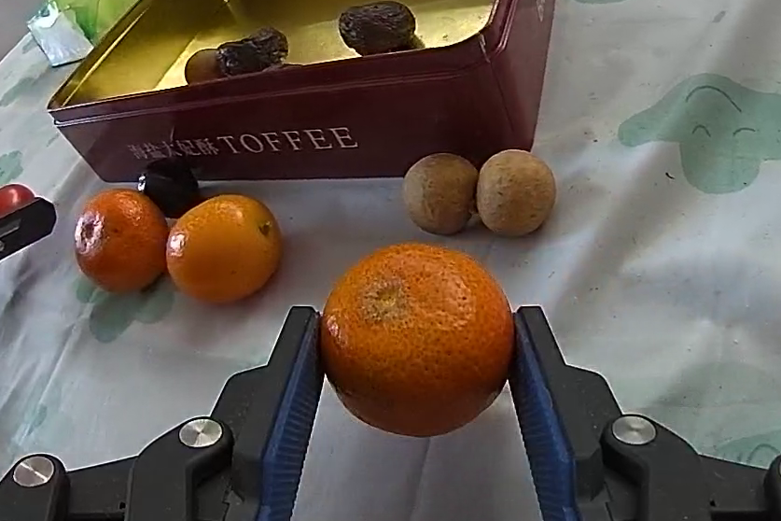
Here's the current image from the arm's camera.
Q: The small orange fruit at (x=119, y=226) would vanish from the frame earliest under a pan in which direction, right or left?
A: right
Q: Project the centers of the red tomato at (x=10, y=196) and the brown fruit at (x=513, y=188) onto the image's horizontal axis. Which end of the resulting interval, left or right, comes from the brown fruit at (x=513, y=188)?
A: right
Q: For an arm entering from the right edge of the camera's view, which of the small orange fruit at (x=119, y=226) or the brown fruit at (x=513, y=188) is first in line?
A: the brown fruit
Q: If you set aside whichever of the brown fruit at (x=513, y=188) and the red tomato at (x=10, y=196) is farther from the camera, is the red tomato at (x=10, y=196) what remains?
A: no
